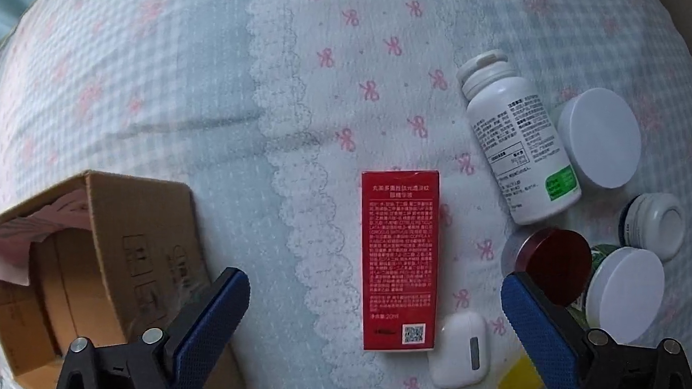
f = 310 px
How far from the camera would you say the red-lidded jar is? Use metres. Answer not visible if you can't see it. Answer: 0.156 metres.
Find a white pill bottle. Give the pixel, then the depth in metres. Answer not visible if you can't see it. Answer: [520, 144], 0.156 metres
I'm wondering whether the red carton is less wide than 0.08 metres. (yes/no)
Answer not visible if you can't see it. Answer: Yes.
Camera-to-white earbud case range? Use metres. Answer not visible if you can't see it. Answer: 0.174 metres.
